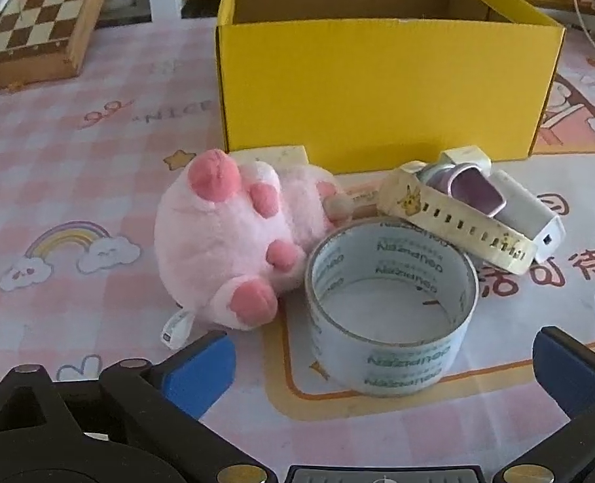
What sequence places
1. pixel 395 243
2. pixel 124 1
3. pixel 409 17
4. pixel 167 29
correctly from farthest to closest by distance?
pixel 124 1
pixel 167 29
pixel 409 17
pixel 395 243

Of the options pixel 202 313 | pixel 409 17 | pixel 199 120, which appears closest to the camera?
pixel 202 313

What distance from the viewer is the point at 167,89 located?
0.463 m

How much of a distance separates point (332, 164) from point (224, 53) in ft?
0.373

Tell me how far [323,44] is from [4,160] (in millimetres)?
310

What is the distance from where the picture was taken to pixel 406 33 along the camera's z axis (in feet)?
0.907

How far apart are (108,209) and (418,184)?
0.715 ft

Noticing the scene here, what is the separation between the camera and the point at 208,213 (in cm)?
22.2

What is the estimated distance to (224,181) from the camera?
0.221m

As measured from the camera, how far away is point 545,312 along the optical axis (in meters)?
0.257

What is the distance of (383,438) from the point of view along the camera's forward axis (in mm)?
212

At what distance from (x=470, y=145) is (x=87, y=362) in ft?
0.973

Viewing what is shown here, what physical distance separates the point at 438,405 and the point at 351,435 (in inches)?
1.79

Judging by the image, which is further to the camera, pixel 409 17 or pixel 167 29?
pixel 167 29

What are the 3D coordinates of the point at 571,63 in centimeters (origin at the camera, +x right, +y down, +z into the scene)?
(34.2, -22.8, 51.9)

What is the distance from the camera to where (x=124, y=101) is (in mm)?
448

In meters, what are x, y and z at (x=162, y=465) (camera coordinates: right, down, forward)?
(-0.021, 0.033, 0.066)

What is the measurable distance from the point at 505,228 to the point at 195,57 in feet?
1.350

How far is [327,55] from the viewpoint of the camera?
11.25 inches

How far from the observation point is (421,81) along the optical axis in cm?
30.2

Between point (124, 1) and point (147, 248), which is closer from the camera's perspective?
point (147, 248)

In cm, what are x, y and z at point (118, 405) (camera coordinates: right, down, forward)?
(-3.5, 3.1, 8.6)

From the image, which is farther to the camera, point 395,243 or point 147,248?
point 147,248
